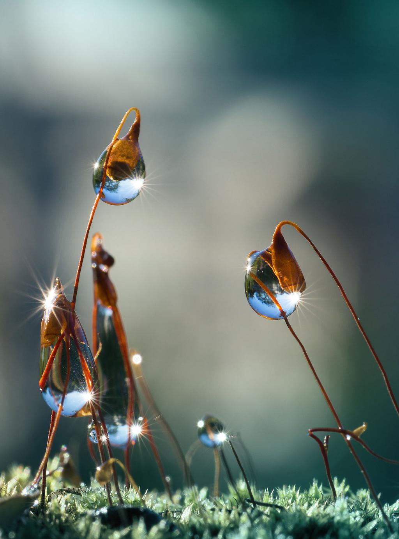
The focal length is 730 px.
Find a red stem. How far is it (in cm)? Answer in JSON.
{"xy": [328, 398], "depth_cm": 3.5}
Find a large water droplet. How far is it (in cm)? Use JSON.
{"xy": [111, 355], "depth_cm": 3.4}
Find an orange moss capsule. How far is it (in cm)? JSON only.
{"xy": [122, 169], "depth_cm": 3.4}
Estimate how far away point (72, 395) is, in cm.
3.4
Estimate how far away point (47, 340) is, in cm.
3.4
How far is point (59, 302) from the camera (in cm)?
3.4
